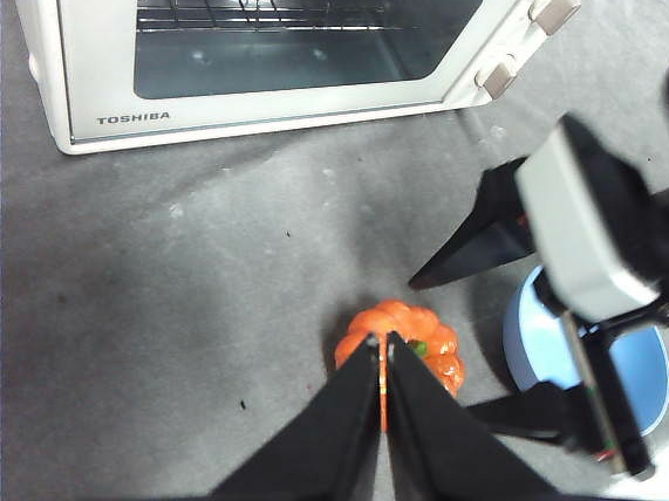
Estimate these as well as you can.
The pumpkin is to the right of the end effector, true?
(A) Yes
(B) No
-> A
What is the remaining forward travel for the fingers to reach the pumpkin?
(A) 2.0 in
(B) 7.8 in
(C) 3.9 in
-> B
